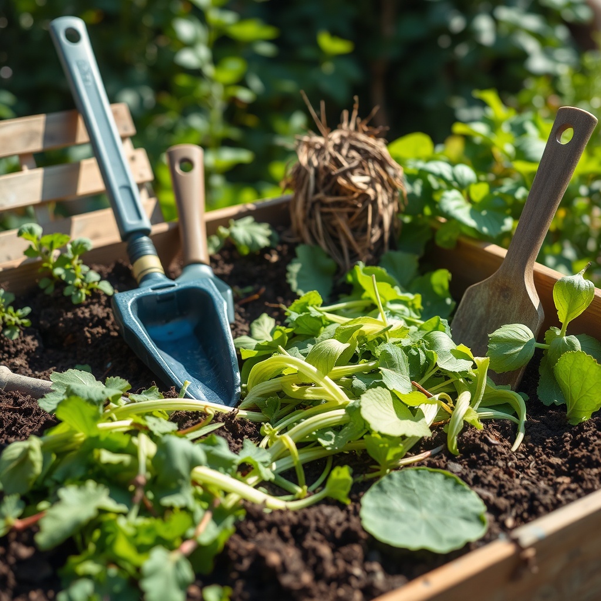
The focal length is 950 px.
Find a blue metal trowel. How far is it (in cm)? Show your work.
Position in the image: (158, 299)
Endpoints: (56, 20), (213, 401)
Apparent size = √((213 − 56)² + (401 − 20)²) = 412 px
Physical size ≈ 33.7 cm
Distance = focal length × physical size / apparent size = 950 × 33.7 / 412 = 77.7 cm
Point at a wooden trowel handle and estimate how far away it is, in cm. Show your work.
Position in the image: (548, 189)
Endpoints: (512, 278), (580, 108)
Apparent size = √((580 − 512)² + (278 − 108)²) = 183 px
Physical size ≈ 14.1 cm
Distance = focal length × physical size / apparent size = 950 × 14.1 / 183 = 73.2 cm
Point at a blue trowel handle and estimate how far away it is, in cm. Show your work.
Position in the image: (98, 123)
Endpoints: (63, 17), (138, 235)
Apparent size = √((138 − 63)² + (235 − 17)²) = 231 px
Physical size ≈ 20.4 cm
Distance = focal length × physical size / apparent size = 950 × 20.4 / 231 = 83.9 cm
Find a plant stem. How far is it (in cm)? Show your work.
Position in the image: (182, 407)
Endpoints: (108, 409), (264, 417)
Apparent size = √((264 − 108)² + (417 − 409)²) = 156 px
Physical size ≈ 10.7 cm
Distance = focal length × physical size / apparent size = 950 × 10.7 / 156 = 65.2 cm
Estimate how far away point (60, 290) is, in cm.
80.5
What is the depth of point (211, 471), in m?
0.60
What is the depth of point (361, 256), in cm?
86.0
